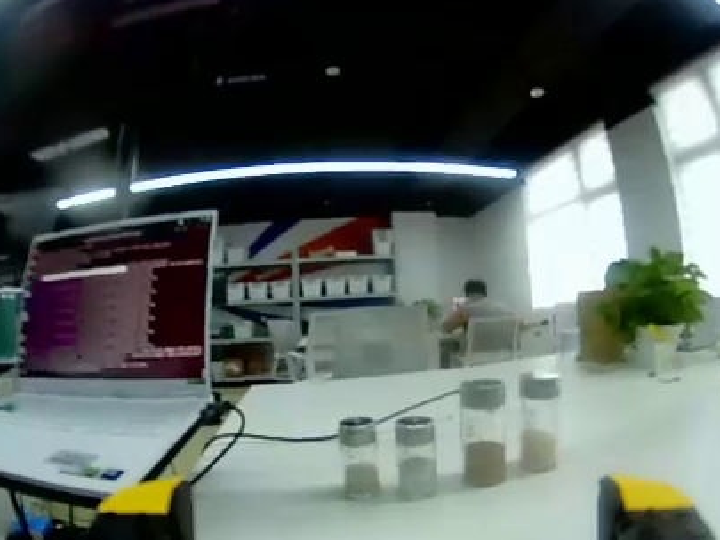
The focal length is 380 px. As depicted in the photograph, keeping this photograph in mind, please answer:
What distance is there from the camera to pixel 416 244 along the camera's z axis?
5624 millimetres

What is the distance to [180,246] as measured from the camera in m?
0.464

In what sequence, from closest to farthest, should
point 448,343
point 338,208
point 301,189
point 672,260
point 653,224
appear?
point 672,260 → point 653,224 → point 448,343 → point 301,189 → point 338,208

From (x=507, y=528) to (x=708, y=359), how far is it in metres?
1.128

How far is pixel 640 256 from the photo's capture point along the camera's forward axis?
2459 millimetres

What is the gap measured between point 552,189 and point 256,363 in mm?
4504

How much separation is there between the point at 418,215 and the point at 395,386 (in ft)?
16.117

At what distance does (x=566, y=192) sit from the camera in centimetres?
353.9

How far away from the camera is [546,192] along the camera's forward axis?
3.905 meters

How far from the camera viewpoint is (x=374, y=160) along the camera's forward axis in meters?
4.024

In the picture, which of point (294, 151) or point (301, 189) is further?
point (301, 189)

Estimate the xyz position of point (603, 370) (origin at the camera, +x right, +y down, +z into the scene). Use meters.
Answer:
(0.743, 0.289, 0.929)

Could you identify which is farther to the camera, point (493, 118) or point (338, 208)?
point (338, 208)

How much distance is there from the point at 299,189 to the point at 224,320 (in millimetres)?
2199

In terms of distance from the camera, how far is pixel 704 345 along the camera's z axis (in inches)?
37.86

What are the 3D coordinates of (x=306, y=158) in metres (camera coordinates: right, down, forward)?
(-0.633, -1.300, 4.182)

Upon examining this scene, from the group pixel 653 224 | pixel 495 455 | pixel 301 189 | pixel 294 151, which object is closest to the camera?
pixel 495 455

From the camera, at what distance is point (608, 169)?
9.357ft

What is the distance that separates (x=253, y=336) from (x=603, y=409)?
5054 mm

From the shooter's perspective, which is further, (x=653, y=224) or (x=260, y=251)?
(x=260, y=251)

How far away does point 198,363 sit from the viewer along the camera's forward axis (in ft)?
1.361

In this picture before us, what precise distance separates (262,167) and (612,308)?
11.247 feet

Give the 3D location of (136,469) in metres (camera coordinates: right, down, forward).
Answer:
(-0.169, 0.136, 0.205)
